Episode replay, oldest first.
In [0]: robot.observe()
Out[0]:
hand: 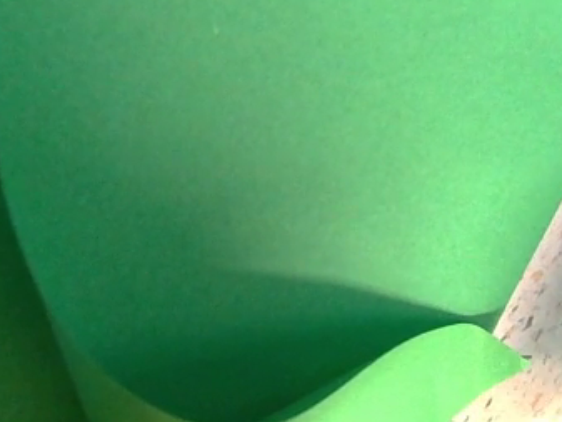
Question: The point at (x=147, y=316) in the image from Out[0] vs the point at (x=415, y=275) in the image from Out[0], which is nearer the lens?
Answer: point at (x=147, y=316) in the image from Out[0]

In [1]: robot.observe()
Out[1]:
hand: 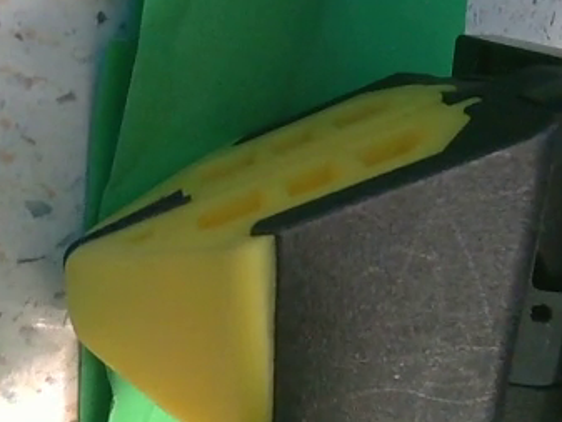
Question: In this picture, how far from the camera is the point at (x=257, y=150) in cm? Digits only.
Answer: 11.1

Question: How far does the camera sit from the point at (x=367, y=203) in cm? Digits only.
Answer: 7.6

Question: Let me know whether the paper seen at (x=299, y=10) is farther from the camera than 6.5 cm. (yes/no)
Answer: Yes.

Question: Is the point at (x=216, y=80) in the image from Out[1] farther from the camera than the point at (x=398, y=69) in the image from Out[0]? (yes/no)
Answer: Yes.

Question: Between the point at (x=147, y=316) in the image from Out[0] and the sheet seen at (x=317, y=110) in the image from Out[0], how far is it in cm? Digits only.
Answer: 2.9

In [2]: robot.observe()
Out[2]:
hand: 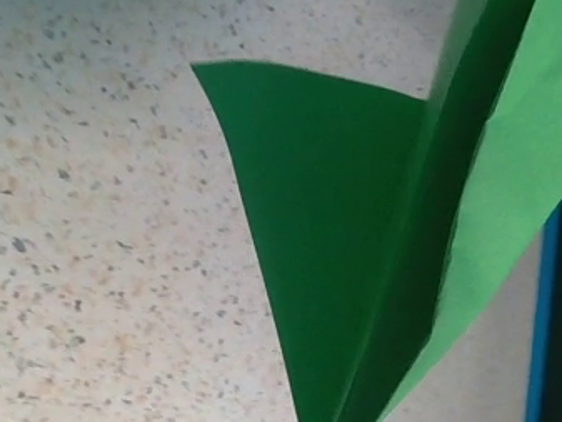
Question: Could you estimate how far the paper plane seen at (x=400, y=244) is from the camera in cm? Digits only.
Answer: 11.7

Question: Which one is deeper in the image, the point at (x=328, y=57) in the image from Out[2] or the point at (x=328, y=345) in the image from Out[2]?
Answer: point at (x=328, y=57) in the image from Out[2]

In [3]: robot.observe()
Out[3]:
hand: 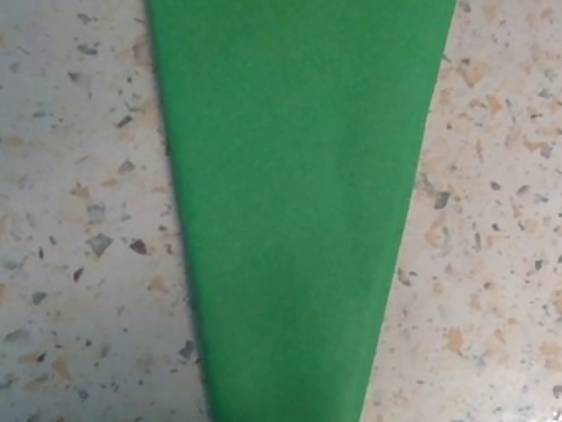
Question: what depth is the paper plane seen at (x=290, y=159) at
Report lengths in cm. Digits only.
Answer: 9.9

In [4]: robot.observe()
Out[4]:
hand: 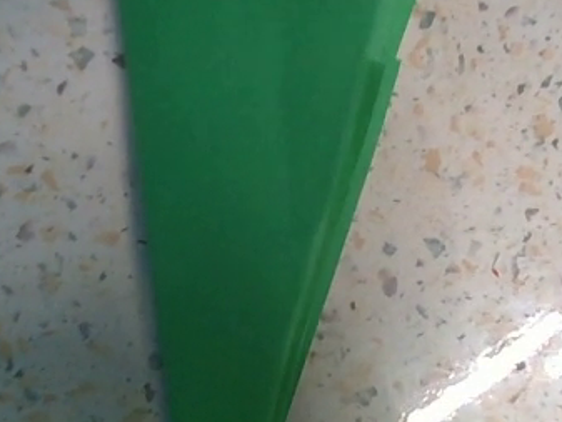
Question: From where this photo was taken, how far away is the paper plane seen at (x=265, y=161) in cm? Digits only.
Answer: 9.9

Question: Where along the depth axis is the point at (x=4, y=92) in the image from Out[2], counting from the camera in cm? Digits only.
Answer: 18.5

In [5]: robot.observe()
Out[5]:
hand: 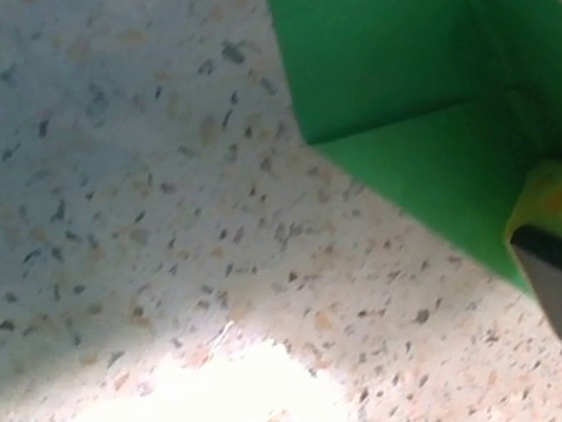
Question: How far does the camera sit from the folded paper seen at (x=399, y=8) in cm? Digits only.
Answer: 13.7

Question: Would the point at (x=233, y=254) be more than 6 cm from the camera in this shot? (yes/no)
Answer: Yes.

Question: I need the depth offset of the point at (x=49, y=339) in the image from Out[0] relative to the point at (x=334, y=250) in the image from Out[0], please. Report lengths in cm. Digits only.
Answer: -2.0

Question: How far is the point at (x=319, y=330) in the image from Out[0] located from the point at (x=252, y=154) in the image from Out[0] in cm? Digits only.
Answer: 2.9

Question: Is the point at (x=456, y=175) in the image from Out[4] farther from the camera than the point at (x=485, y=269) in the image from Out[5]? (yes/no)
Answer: No.

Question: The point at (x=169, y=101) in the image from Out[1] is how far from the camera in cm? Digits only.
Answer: 11.4

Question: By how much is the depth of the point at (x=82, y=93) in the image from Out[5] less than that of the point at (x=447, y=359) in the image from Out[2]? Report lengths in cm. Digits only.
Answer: 36.1

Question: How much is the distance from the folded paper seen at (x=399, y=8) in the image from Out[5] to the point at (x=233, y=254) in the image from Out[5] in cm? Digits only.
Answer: 6.1

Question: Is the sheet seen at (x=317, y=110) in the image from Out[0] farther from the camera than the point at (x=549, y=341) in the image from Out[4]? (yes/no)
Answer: No.

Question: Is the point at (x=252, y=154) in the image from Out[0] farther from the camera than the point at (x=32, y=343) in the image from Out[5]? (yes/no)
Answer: No.

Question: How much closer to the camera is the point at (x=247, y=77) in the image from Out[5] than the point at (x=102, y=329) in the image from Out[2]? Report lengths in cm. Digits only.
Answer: 9.2

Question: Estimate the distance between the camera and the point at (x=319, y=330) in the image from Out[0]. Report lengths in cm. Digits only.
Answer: 8.7

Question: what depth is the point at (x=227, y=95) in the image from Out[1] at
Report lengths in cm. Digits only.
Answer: 12.3

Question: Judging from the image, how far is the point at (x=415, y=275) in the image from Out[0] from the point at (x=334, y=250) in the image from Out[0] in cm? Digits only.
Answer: 1.8

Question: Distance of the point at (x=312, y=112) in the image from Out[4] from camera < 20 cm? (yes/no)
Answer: Yes.

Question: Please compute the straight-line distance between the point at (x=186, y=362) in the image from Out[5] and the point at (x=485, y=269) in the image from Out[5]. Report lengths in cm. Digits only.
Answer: 7.9

